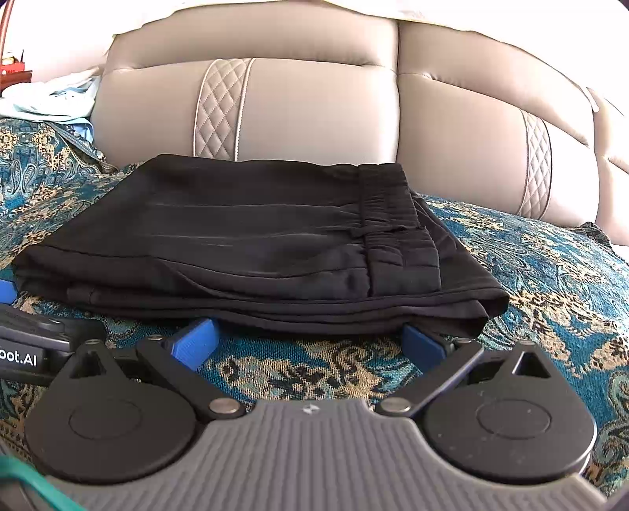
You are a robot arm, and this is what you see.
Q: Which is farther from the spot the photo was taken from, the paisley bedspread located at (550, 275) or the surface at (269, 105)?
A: surface at (269, 105)
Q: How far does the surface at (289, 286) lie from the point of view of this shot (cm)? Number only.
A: 15.0
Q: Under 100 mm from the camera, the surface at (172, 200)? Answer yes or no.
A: no
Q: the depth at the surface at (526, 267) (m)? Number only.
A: 0.232
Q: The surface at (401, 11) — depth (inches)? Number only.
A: 18.4
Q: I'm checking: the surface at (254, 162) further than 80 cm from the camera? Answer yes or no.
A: no
